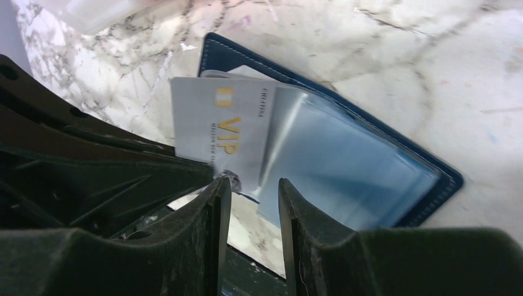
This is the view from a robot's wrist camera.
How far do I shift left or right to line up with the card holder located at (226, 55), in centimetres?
That's 1.8 centimetres left.
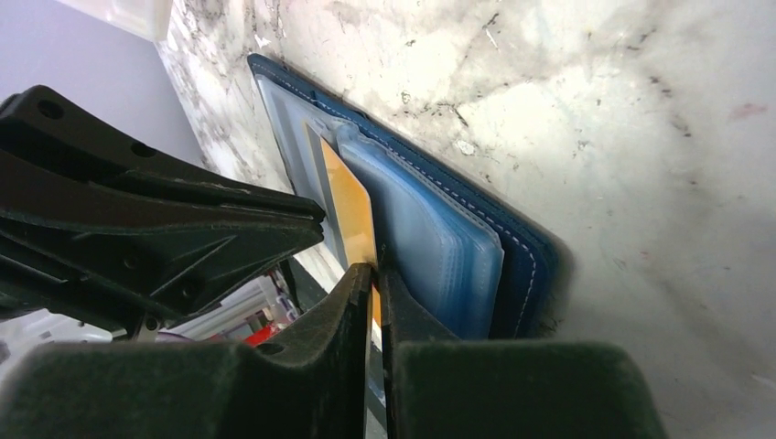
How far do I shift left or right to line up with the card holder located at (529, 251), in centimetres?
That's 3.5 centimetres right.
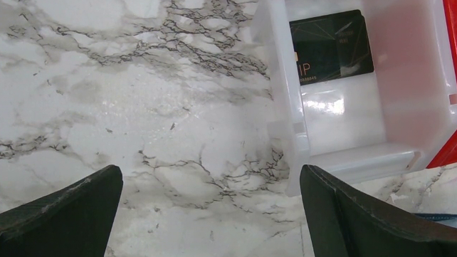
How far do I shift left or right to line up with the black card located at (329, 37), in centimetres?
That's 10.2 centimetres right.
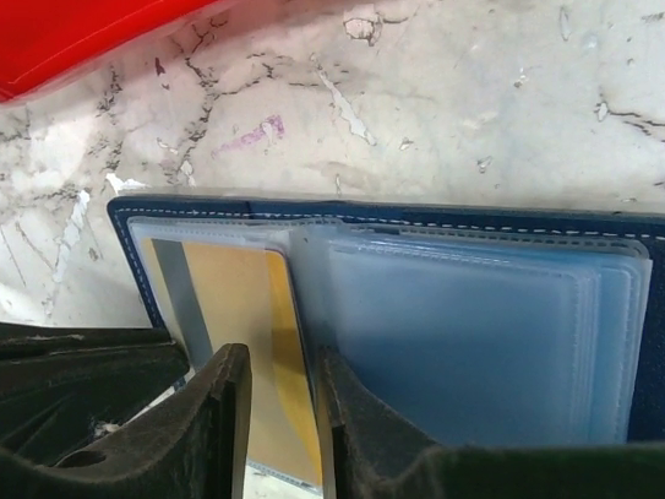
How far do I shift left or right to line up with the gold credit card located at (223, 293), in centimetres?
That's 1.8 centimetres left.
